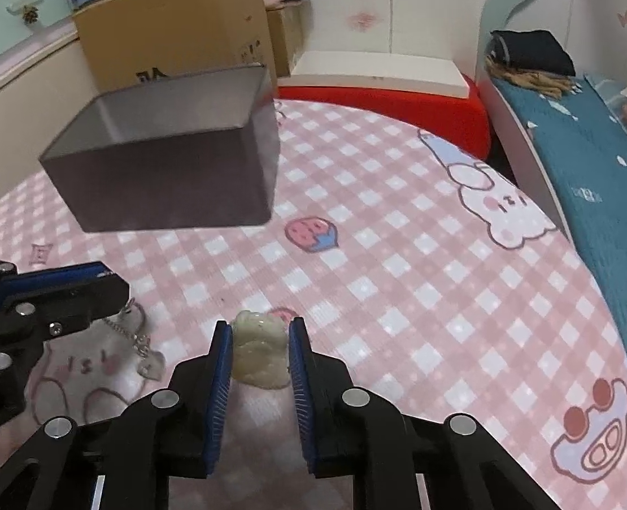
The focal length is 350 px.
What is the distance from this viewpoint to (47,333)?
0.295 ft

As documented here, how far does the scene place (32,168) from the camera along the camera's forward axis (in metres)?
0.647

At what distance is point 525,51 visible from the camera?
909mm

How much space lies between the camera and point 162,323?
167 mm

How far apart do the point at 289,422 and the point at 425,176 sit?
179 mm

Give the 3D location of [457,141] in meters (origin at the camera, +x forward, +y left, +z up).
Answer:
(1.159, -0.539, 0.406)

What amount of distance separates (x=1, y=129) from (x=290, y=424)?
34.66 inches

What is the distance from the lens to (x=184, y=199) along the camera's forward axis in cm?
19.1

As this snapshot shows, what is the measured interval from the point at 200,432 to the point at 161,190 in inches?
6.03

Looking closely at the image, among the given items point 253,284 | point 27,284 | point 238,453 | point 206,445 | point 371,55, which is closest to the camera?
point 206,445

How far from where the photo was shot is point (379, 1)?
3.632 ft

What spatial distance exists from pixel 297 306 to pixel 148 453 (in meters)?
0.119

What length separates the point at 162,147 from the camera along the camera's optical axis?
0.533 feet

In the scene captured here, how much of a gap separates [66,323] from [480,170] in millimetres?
266

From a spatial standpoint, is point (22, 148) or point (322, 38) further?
point (322, 38)

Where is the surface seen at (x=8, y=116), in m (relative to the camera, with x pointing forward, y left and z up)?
(0.536, 0.699, 0.333)

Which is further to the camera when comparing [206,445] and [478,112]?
[478,112]

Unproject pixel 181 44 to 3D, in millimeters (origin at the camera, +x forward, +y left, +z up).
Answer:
(679, 296, 505)

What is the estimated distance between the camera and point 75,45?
0.679m

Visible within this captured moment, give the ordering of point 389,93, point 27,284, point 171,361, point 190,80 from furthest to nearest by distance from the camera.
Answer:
point 389,93 → point 190,80 → point 171,361 → point 27,284

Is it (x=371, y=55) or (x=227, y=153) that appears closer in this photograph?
(x=227, y=153)

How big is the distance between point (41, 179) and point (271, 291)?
0.937 ft

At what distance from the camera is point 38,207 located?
241mm
